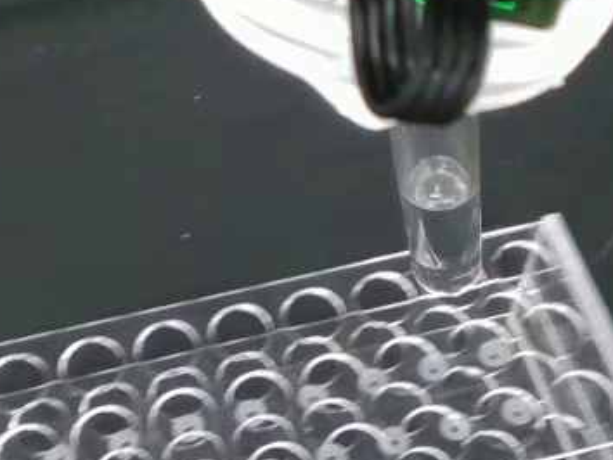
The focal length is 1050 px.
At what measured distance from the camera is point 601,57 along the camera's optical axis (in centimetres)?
49.8

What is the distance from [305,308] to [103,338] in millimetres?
80

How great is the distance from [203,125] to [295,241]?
0.073 m

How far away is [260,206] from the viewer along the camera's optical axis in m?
0.447

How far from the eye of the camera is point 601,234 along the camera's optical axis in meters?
0.445

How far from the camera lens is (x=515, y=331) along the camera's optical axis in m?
0.414

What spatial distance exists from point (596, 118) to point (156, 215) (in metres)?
0.199

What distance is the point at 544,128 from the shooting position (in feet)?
1.555

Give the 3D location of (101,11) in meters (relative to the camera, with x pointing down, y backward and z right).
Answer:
(-0.104, -0.506, -0.097)

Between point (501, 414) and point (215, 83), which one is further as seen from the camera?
point (215, 83)

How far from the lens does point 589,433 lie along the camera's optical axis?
375mm

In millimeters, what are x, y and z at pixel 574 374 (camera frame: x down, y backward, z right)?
(51, -373, 94)

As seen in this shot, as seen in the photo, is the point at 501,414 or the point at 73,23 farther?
the point at 73,23

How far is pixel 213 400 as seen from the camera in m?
0.396

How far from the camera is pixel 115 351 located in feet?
1.334

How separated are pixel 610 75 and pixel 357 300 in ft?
0.554

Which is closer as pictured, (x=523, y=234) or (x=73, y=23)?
(x=523, y=234)
